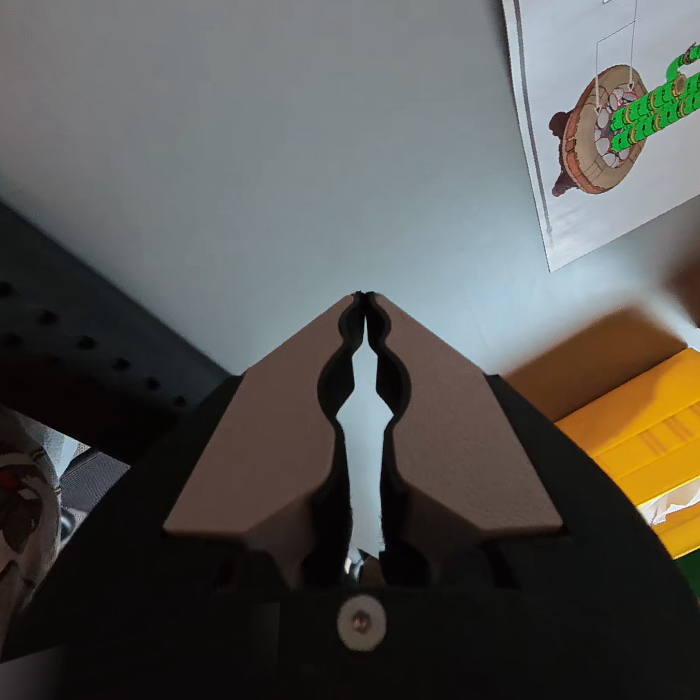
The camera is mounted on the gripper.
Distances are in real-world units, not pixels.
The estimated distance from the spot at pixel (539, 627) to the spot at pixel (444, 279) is 24.1 cm.
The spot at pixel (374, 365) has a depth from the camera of 31.4 cm.
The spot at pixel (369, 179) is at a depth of 22.0 cm.
